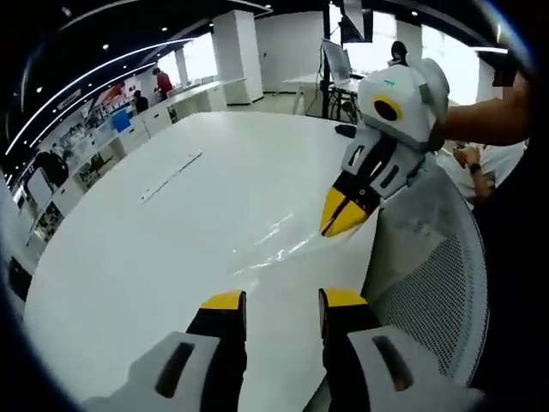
Of pixel <224, 58> and pixel <284, 180>, the lower depth value goes to pixel <284, 180>.
In camera coordinates, pixel <250, 63> has a depth of 3218 millimetres.
The depth of pixel <236, 253> is 315 millimetres.
